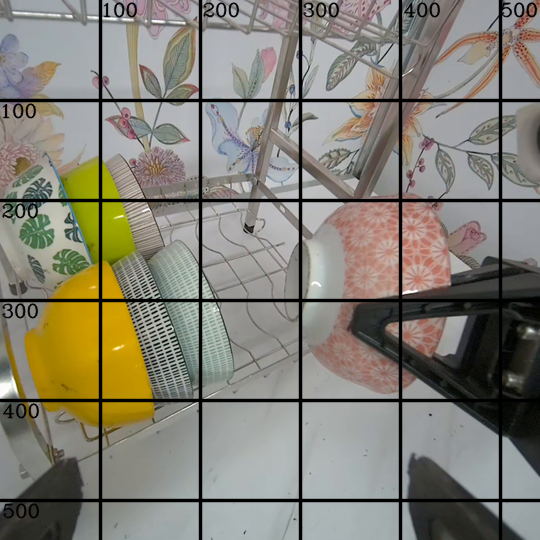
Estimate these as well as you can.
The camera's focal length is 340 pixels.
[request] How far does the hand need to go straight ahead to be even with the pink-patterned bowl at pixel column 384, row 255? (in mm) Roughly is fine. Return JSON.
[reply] {"estimate_mm": 95}
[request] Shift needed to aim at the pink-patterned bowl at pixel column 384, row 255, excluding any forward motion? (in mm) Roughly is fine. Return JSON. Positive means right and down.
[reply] {"right_mm": 71, "down_mm": -25}
